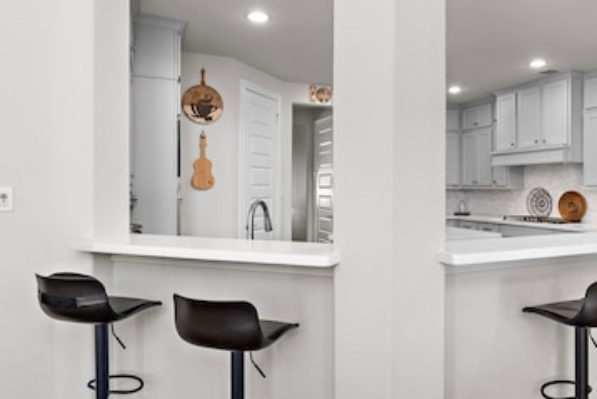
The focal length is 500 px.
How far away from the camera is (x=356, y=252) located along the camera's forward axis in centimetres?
181

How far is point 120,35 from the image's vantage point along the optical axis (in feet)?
8.23

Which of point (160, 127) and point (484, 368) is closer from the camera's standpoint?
point (484, 368)

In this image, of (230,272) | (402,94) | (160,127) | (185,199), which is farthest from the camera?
(185,199)

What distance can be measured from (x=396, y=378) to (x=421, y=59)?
3.78ft

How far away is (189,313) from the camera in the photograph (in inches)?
71.1

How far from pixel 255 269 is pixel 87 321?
26.2 inches

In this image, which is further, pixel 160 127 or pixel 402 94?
pixel 160 127

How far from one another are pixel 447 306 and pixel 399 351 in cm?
33

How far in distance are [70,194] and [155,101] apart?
1.25 meters

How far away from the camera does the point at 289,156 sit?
19.9ft

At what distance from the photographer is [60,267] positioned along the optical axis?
246cm

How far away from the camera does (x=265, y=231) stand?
5316 millimetres

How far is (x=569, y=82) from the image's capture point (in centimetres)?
476

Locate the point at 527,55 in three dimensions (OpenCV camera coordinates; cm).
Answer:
(211, -132, 430)

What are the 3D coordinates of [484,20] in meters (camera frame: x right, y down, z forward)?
(1.37, -1.31, 3.47)

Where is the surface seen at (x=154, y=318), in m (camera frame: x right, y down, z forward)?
(-0.64, 0.54, 2.36)

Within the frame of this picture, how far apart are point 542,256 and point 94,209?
6.53 feet

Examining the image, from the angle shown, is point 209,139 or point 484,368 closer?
point 484,368

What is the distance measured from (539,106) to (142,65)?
4079mm

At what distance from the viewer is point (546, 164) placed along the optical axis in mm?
5525

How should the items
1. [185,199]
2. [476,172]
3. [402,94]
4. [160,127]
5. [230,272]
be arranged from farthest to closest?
[476,172] → [185,199] → [160,127] → [230,272] → [402,94]

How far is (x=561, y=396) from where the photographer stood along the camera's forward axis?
86.7 inches
